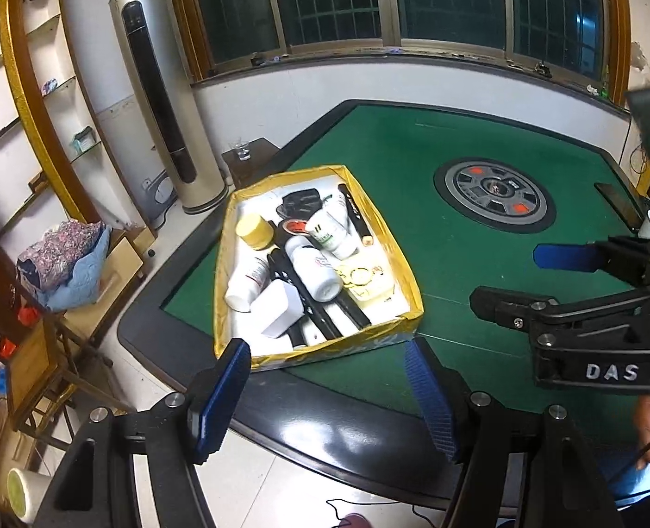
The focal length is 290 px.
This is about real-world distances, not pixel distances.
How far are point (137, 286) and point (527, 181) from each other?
177.5 cm

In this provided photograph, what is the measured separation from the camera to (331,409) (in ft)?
0.703

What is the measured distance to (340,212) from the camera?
0.353 meters

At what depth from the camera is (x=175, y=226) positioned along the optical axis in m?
1.779

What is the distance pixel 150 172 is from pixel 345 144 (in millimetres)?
1732

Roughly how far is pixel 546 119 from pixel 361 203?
54.19 inches

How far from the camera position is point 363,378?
23.6cm

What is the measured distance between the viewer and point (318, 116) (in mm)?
1493

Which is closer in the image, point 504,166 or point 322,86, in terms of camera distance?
point 504,166

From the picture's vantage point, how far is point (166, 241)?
1.679 meters

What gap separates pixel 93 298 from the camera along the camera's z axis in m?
1.044

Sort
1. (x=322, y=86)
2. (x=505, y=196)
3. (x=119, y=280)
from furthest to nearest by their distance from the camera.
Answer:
1. (x=322, y=86)
2. (x=119, y=280)
3. (x=505, y=196)

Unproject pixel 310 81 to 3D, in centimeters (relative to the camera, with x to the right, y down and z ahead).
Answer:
(-8.0, -100.7, 134.4)

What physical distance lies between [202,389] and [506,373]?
0.828ft

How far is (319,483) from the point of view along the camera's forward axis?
0.701 meters

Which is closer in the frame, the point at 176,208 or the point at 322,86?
the point at 322,86

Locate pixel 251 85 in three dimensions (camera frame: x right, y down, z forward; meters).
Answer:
(-0.452, -1.088, 1.461)

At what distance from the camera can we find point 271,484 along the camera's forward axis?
70.6 centimetres

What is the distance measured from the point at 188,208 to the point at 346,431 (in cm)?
197.4

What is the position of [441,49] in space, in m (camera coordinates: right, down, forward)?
(0.584, -1.089, 1.054)

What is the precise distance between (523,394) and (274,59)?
1798mm

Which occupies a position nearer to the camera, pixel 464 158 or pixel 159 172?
pixel 464 158

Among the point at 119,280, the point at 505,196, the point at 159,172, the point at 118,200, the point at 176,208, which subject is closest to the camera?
the point at 505,196
